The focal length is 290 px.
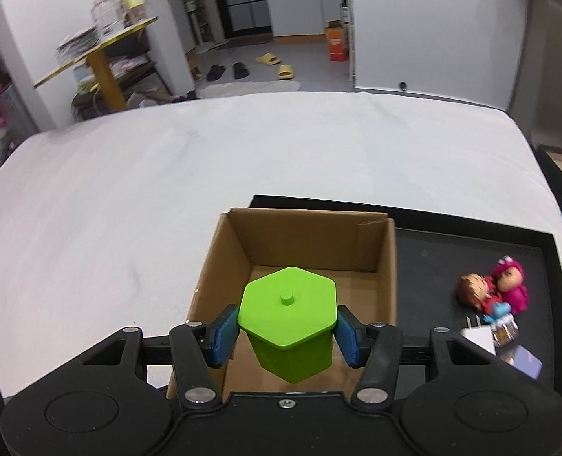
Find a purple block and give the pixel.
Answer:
(528, 361)

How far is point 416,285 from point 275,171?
11.12 inches

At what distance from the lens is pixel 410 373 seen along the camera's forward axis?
0.236 m

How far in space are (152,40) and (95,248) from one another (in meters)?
1.559

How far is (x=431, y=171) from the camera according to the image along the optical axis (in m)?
0.422

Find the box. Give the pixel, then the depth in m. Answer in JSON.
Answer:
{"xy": [310, 249], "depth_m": 0.297}

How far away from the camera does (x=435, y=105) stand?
549 mm

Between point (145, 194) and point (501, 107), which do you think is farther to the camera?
point (501, 107)

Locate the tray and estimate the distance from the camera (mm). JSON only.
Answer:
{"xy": [455, 257], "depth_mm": 315}

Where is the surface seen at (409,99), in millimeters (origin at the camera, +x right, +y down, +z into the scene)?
(291, -297, 574)

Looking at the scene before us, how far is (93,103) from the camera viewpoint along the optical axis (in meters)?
1.246

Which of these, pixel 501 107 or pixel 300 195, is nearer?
pixel 300 195

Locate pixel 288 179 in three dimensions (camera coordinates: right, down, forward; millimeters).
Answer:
(12, -77, 455)

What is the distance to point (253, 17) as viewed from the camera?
102.24 inches

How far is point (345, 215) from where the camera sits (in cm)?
25.4

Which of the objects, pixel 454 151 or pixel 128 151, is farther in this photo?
pixel 128 151

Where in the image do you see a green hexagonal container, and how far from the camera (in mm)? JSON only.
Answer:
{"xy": [288, 315], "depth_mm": 124}

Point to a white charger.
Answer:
(480,341)

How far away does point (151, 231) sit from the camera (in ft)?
1.398

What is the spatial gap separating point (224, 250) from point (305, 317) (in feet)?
0.538

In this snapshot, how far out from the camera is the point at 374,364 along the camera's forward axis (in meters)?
0.067

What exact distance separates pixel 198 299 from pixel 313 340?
13.3cm
